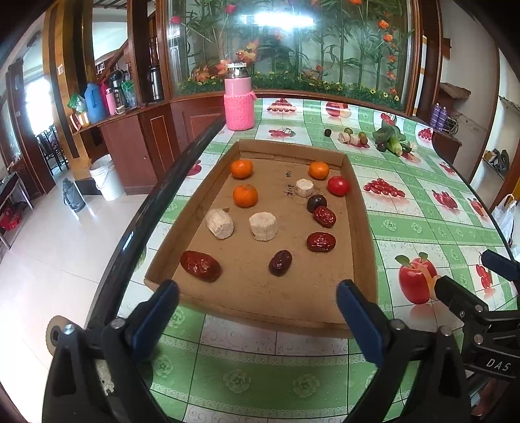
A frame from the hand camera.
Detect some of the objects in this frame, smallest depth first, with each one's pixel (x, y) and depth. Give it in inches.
- dried red date: [202, 266], 7.2 in
- dried red date: [279, 265], 7.5 in
- dried red date: [317, 241], 8.2 in
- white cylindrical food piece: [263, 225], 8.4 in
- white cylindrical food piece: [218, 221], 8.7 in
- dried red date: [324, 216], 9.2 in
- dark purple round fruit: [315, 200], 9.8 in
- small orange: [245, 196], 10.0 in
- white cylindrical food piece: [304, 187], 10.7 in
- red tomato: [337, 185], 10.8 in
- small orange: [319, 170], 11.9 in
- small orange: [240, 169], 11.9 in
- pink bottle: [239, 98], 16.5 in
- pink bottle: [111, 103], 39.5 in
- white bucket: [107, 180], 54.1 in

